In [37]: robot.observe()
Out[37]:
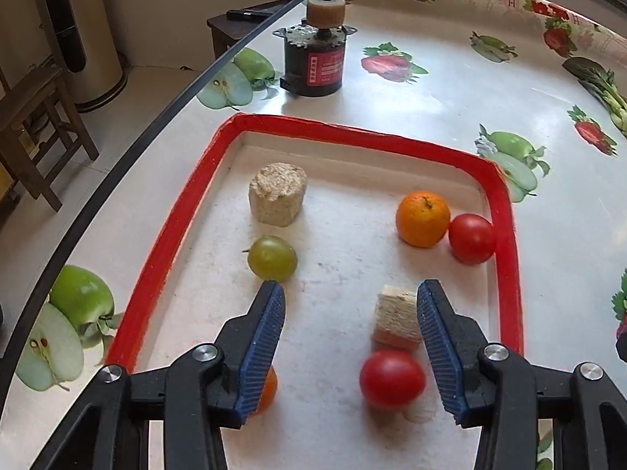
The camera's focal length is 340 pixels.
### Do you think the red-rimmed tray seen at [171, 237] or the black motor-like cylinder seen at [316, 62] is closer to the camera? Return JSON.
{"estimate": "red-rimmed tray"}

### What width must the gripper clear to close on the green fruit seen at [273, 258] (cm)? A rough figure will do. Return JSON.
{"estimate_cm": 3}

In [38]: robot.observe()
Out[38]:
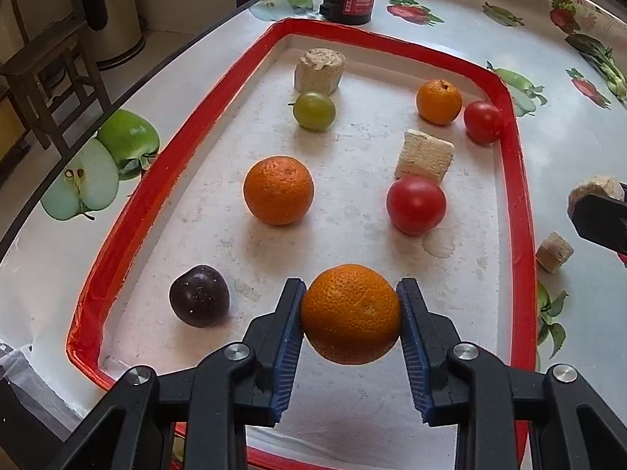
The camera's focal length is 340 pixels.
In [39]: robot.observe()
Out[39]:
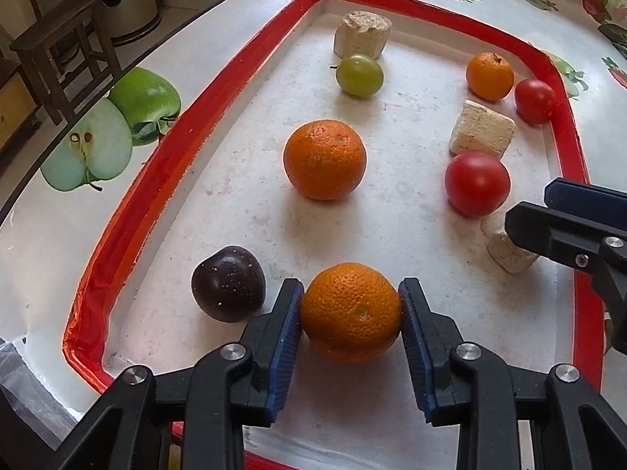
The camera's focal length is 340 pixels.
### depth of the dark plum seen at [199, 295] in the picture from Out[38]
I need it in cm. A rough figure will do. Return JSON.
{"estimate_cm": 13}

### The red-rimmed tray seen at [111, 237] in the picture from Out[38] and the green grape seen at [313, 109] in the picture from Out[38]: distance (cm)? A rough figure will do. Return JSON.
{"estimate_cm": 14}

